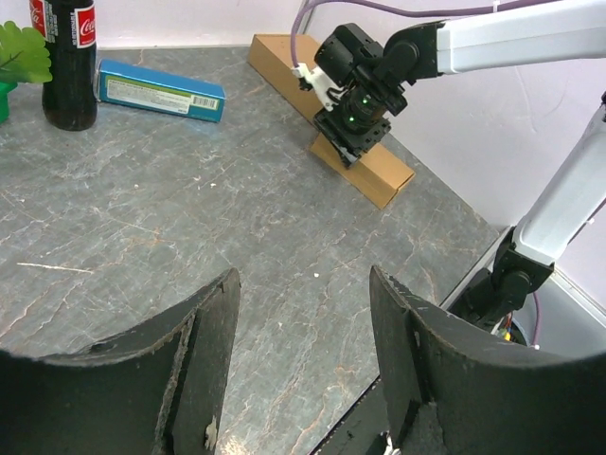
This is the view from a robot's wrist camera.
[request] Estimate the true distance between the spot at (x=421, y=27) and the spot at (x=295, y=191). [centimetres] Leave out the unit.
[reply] 30.1
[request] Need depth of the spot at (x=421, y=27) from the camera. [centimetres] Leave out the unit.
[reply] 41.7
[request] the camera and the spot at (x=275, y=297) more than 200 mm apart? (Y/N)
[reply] Y
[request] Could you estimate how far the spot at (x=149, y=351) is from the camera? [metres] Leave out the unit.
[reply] 0.069
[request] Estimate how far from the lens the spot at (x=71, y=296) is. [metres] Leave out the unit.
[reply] 0.378
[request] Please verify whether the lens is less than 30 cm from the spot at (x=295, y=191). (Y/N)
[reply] N
